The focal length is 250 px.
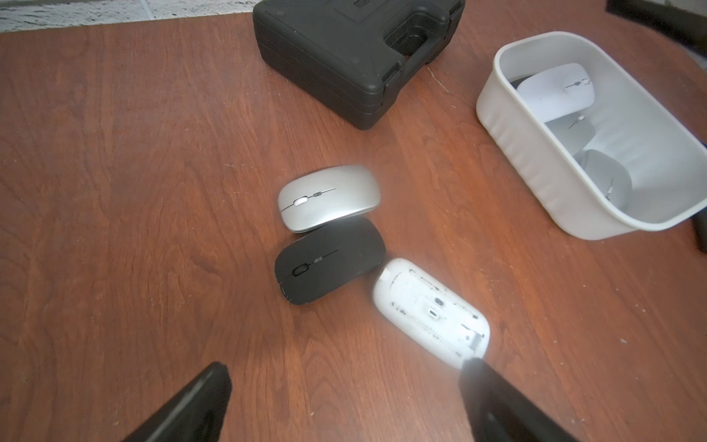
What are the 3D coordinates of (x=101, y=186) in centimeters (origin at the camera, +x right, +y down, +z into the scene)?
(-26.6, -4.0, 26.6)

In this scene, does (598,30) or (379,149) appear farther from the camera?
(598,30)

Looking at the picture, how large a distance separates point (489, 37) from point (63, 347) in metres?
0.660

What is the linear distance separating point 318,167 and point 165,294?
0.195 m

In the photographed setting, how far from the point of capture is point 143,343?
0.714ft

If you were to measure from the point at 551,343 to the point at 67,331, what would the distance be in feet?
1.481

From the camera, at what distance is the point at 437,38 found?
1.090 ft

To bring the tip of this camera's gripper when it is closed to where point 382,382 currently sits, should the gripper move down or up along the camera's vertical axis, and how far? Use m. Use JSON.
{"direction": "down", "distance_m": 0.080}

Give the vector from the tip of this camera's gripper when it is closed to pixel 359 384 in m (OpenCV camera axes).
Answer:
(0.009, 0.080, 0.124)

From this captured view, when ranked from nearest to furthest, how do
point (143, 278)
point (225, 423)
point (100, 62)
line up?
point (225, 423)
point (143, 278)
point (100, 62)

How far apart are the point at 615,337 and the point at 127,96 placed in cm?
61.7

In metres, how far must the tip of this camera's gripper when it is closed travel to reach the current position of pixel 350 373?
0.146

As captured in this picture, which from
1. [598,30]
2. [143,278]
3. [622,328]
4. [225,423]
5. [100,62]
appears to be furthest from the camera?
[598,30]

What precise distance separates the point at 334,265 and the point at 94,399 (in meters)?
0.220

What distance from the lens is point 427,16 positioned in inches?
12.71

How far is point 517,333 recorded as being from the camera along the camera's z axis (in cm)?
24.9

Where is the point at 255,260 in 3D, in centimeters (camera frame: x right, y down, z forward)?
(-9.4, 3.2, 25.1)

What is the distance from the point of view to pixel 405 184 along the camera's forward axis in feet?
0.981

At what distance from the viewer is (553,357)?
24.3 centimetres

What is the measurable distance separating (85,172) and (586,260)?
0.568m

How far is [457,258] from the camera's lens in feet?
0.889

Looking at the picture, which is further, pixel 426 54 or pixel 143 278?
pixel 426 54

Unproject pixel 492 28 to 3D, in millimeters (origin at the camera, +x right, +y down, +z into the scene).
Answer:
(250, -321, 429)

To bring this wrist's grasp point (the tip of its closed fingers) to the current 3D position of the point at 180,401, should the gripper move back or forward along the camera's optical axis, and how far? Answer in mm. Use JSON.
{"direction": "back", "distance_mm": 24}

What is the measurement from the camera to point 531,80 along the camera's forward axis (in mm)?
306

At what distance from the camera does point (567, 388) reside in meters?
0.235

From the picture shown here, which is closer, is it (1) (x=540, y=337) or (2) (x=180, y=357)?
(2) (x=180, y=357)
